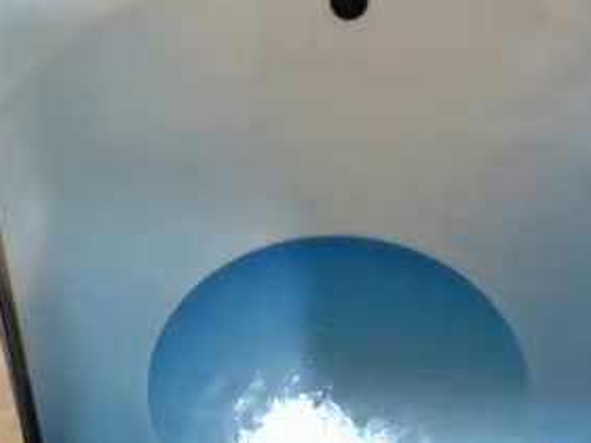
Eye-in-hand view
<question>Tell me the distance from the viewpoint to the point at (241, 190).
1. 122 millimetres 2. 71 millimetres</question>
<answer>2.</answer>
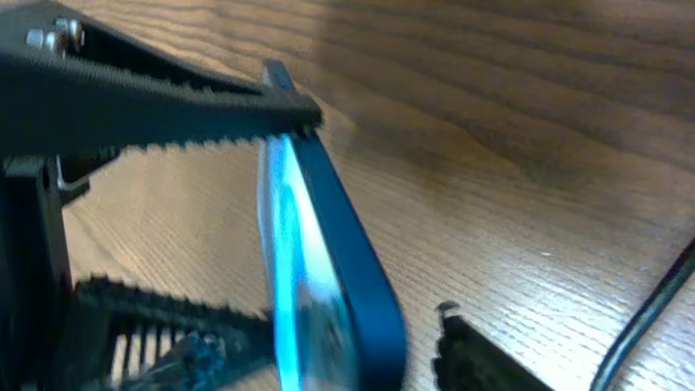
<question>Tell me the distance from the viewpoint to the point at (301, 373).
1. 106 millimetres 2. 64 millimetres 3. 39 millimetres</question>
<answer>1.</answer>
